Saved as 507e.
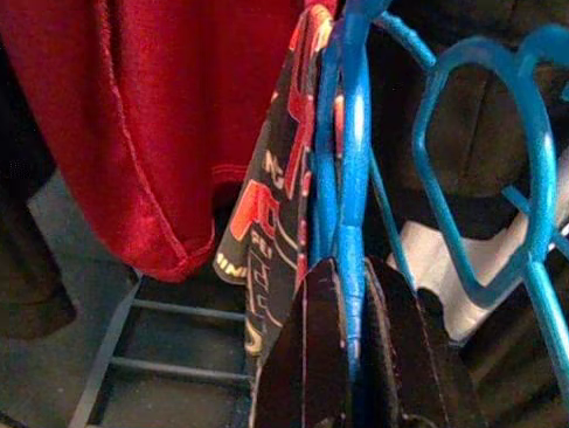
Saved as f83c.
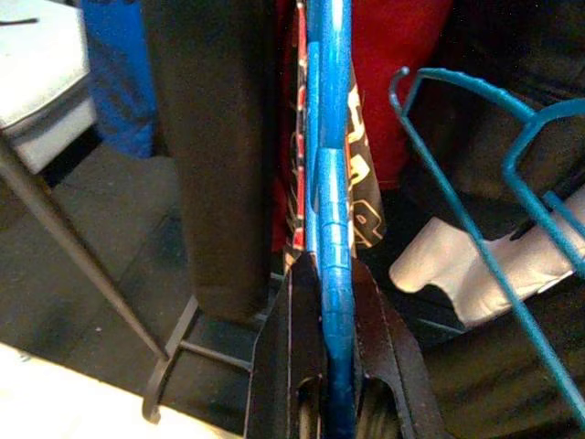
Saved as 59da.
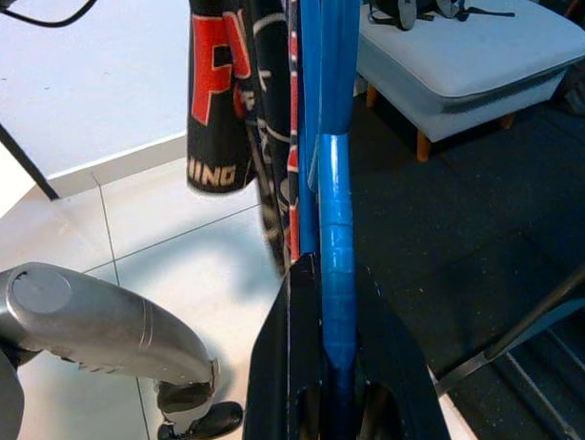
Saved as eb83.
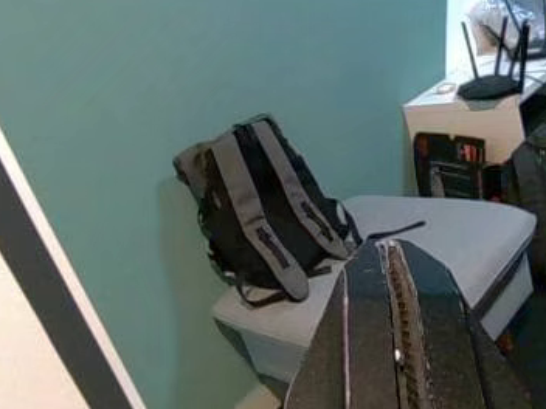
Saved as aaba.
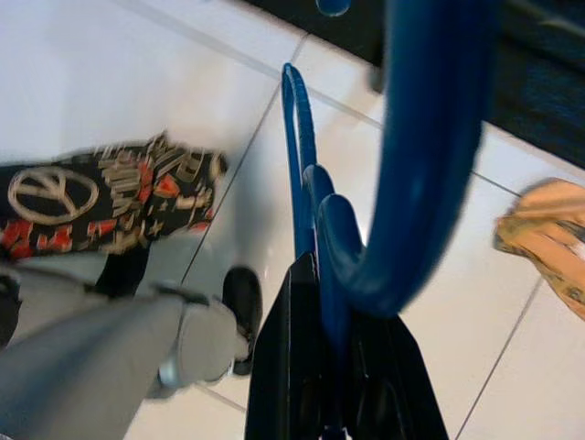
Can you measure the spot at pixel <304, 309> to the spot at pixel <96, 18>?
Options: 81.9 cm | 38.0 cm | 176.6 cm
81.9 cm

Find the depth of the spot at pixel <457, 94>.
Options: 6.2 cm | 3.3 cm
6.2 cm

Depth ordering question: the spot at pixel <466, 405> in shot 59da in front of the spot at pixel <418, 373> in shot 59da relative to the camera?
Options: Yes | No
No

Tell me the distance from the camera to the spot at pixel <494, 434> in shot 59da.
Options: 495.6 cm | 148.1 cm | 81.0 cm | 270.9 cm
81.0 cm

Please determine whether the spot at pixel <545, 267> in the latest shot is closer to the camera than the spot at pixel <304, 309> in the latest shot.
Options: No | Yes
No

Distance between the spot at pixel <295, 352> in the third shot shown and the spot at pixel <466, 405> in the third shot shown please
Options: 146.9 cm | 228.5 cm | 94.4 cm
94.4 cm

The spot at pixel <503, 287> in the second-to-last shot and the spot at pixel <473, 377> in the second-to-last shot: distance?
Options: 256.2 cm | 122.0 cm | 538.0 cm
122.0 cm

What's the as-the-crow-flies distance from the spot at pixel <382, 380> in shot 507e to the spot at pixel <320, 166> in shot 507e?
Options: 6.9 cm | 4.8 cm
6.9 cm

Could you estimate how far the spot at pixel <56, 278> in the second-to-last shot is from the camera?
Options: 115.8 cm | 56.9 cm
115.8 cm

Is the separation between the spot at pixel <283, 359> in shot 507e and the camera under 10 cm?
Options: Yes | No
Yes

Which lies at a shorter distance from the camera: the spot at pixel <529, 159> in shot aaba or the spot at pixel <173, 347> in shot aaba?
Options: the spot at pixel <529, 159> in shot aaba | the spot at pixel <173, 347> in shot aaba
the spot at pixel <173, 347> in shot aaba

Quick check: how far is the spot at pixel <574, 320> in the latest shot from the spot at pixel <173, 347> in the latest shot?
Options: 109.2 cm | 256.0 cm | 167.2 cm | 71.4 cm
71.4 cm

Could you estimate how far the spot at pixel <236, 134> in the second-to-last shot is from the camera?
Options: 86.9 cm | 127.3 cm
127.3 cm

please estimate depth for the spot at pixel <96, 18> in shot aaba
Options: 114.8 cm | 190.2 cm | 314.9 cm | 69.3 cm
69.3 cm

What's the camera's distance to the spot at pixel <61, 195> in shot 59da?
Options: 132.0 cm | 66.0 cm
132.0 cm

